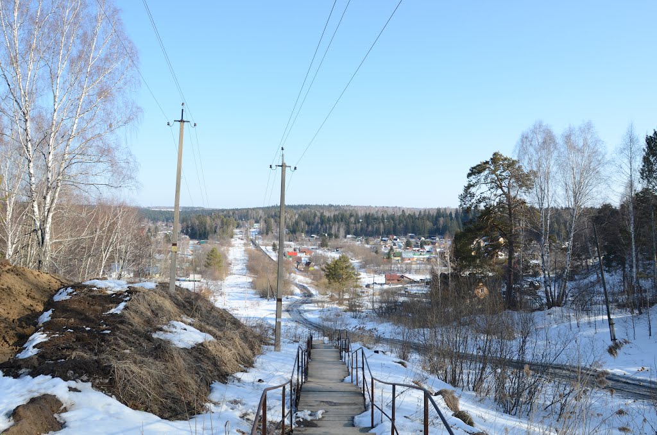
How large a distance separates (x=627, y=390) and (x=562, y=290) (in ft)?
53.6

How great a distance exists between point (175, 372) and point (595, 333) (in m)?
23.2

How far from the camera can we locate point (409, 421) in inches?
308

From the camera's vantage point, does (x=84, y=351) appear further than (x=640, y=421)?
No

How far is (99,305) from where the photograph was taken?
1002 cm

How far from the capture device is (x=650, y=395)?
13.2 m

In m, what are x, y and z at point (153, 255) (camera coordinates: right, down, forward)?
(-21.29, 4.57, 51.38)

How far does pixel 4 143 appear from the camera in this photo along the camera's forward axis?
1839cm

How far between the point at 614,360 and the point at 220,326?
1827 cm

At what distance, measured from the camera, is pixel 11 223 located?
19859mm

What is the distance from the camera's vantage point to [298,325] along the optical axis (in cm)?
3856

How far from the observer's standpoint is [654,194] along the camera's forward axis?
28594mm

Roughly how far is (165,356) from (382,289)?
175ft

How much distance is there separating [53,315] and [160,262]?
50002 mm

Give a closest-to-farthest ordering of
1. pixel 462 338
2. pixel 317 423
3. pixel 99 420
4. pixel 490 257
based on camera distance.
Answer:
pixel 99 420 → pixel 317 423 → pixel 462 338 → pixel 490 257

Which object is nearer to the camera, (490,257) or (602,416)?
(602,416)

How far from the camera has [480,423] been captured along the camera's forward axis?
29.6 feet

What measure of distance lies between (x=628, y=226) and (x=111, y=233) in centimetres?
3856

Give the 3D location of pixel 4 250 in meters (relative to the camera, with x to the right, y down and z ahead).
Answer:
(-15.45, 1.58, 20.14)

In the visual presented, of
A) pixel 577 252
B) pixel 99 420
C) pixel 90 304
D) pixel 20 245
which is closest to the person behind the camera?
pixel 99 420

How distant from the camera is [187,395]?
7.31 meters

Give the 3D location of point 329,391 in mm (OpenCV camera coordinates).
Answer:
(22, 3981, 9680)
